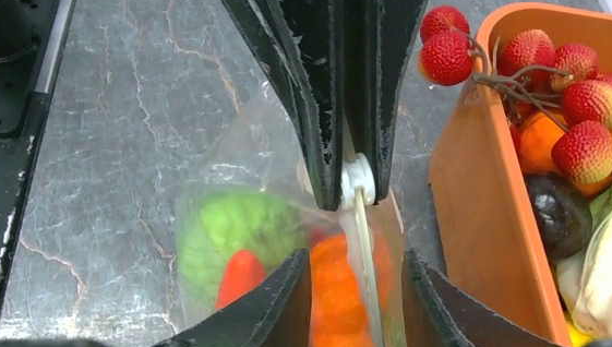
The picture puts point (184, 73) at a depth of four hundred ninety-two millimetres.
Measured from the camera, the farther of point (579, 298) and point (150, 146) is point (150, 146).
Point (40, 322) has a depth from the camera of three hundred fifty millimetres.
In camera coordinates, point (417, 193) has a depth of four hundred fifty-three millimetres.
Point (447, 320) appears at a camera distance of eighty-four millimetres.
